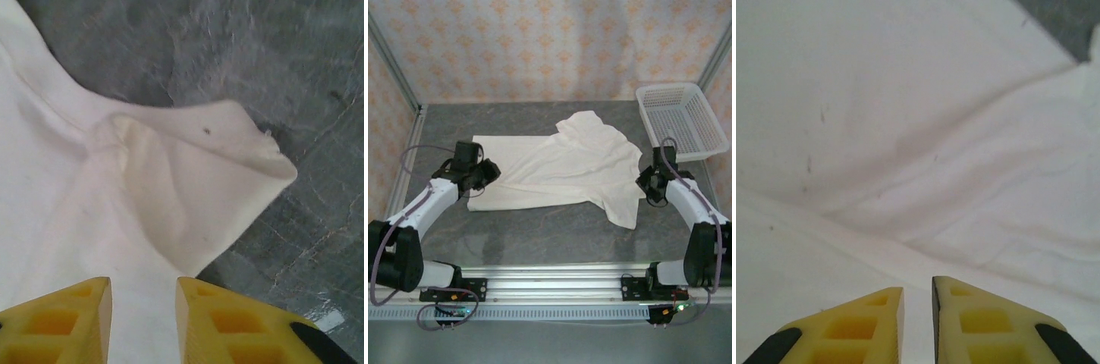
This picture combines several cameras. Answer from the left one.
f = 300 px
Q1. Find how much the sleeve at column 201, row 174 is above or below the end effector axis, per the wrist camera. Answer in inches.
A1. up by 0.4 inches

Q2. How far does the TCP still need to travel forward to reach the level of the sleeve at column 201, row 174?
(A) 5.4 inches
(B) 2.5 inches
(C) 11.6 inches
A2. (B)

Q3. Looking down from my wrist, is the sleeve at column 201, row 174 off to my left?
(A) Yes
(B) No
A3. (B)

